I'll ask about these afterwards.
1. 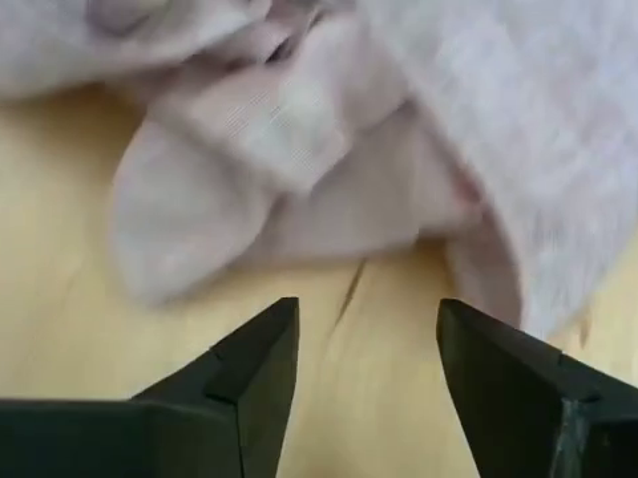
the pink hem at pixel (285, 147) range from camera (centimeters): 13.4
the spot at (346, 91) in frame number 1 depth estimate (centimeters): 13.7
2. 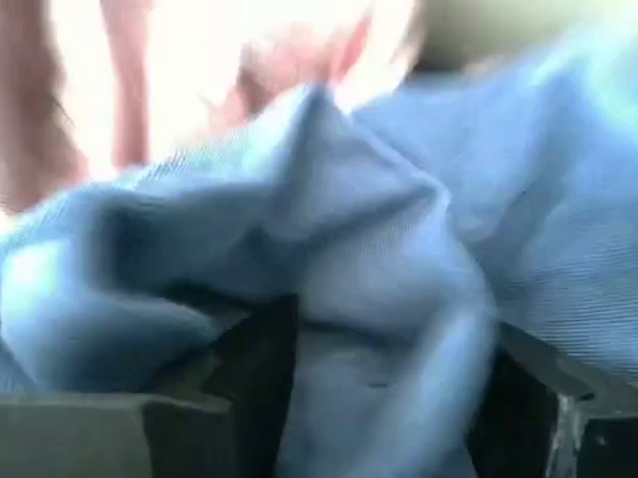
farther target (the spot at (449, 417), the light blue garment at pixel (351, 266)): light blue garment at pixel (351, 266)
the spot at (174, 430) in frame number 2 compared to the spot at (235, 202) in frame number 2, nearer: spot at (174, 430) in frame number 2
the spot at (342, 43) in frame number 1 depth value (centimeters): 13.4
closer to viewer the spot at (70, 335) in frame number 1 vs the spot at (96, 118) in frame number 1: spot at (70, 335) in frame number 1
